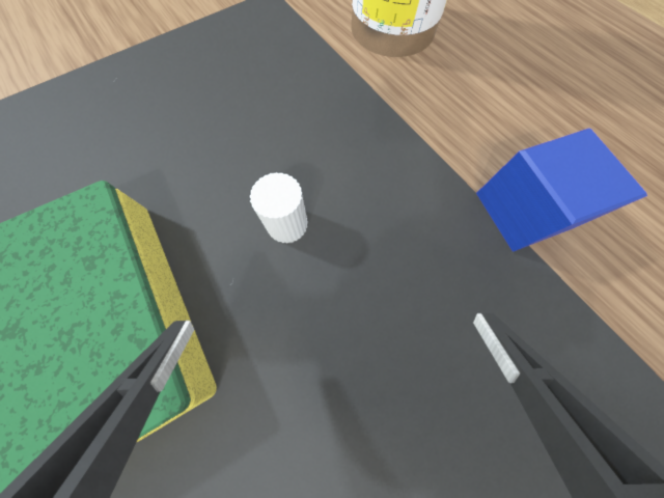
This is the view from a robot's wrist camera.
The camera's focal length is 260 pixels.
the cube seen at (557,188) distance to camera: 10.9 centimeters
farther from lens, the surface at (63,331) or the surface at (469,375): the surface at (469,375)
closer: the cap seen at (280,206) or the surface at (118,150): the cap seen at (280,206)
